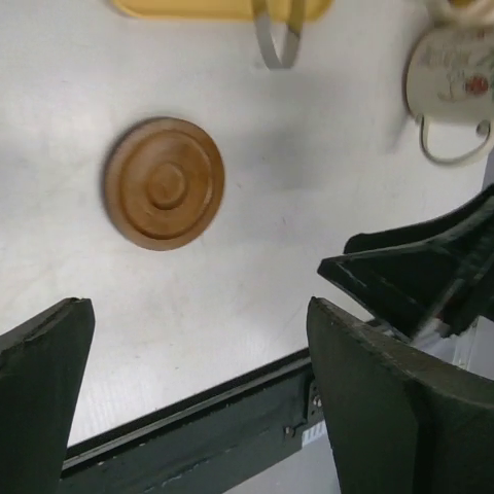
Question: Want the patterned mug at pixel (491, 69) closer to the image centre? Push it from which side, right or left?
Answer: right

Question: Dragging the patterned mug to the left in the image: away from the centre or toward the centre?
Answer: toward the centre

